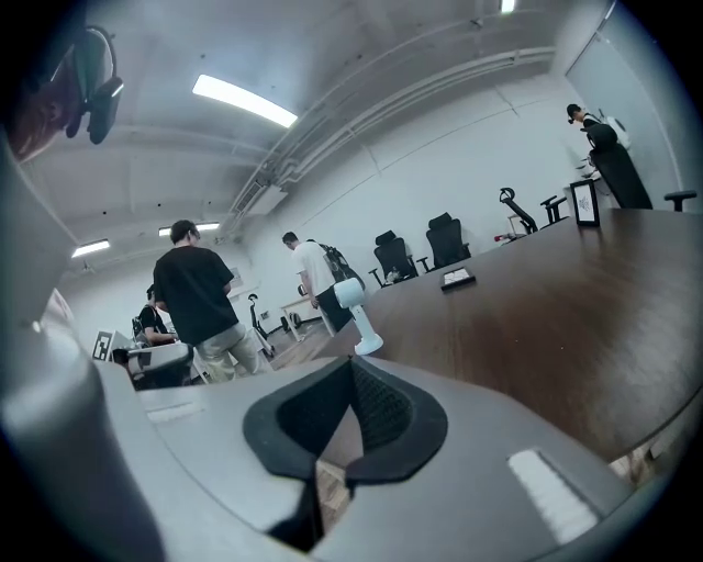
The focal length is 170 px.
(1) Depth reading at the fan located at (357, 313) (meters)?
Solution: 0.39 m
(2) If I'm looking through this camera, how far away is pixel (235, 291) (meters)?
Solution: 4.07 m
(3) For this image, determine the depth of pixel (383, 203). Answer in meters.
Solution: 2.58 m
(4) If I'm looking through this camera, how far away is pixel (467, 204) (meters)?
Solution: 2.01 m
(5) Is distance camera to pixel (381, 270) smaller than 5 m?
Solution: yes
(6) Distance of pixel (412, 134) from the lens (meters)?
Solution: 2.07 m
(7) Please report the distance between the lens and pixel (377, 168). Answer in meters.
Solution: 2.47 m
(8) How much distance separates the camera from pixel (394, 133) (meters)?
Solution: 2.18 m
